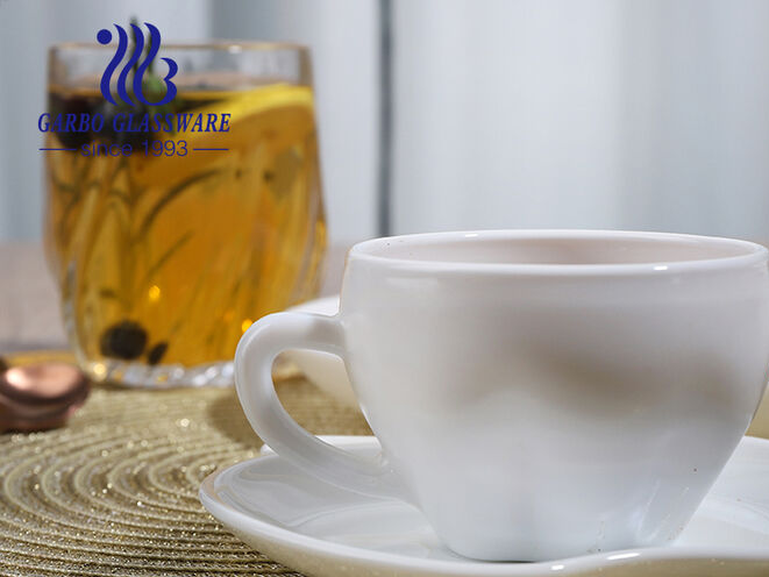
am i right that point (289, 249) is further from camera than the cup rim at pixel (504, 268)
Yes.

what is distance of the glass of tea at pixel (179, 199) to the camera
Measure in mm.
621mm.

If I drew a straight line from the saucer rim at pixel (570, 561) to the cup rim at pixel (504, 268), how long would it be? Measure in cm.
5.9cm.

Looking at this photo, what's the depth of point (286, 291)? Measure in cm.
65.7cm.

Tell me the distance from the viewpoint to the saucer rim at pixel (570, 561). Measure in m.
0.352m.

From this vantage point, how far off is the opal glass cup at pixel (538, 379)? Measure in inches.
14.5in.

